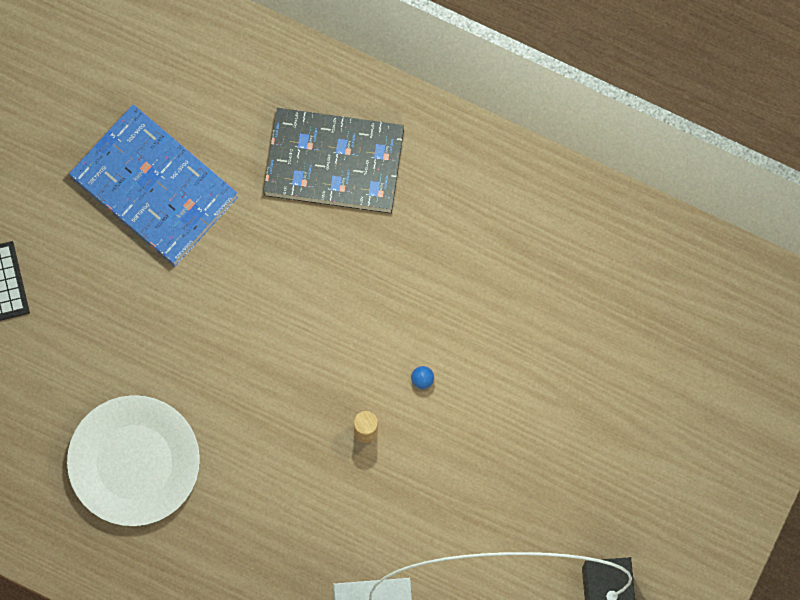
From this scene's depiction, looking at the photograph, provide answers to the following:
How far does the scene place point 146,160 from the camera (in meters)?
5.402

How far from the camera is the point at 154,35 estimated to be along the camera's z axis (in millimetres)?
5484

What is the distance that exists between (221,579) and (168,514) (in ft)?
0.463

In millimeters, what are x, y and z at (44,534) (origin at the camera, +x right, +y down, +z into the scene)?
(-600, 396, 5292)

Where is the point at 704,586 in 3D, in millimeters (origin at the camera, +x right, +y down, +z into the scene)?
(512, 482, 5277)

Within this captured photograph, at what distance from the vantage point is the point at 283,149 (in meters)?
5.408

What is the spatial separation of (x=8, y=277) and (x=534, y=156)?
0.930 m

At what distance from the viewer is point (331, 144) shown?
17.752 ft

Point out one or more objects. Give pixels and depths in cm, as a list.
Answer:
- ball (422, 377): 531.3 cm
- book (153, 185): 539.3 cm

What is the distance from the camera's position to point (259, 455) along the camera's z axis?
17.463ft

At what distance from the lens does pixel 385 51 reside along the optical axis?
212.96 inches

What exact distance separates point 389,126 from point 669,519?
2.720 ft

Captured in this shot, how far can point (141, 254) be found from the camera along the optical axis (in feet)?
17.711

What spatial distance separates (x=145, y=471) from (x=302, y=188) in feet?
1.822

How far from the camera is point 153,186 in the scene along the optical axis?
5.392 metres
